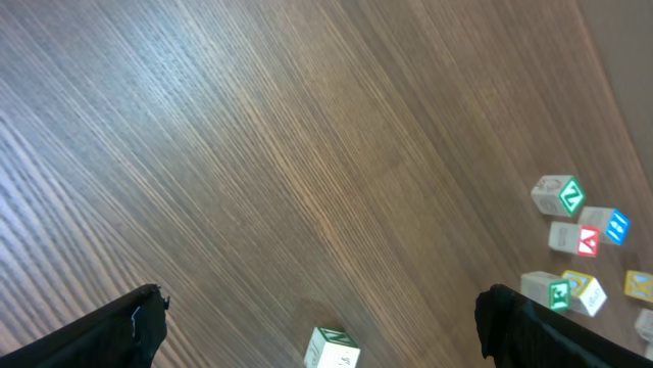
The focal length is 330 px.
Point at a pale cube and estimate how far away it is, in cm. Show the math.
Location: (588, 294)
Endpoints: (575, 311), (589, 275)
Size in pixels = sqrt((589 - 575)^2 + (311 - 275)^2) = 39 px
Actual size: about 4.0 cm
Depth = focal length * actual size / size in pixels = 330 * 4.0 / 39 = 33.8 cm
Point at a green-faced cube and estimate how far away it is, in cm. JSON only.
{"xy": [545, 286], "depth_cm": 31.5}
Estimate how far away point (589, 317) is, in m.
0.373
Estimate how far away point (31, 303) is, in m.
0.207
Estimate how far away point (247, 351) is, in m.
0.251
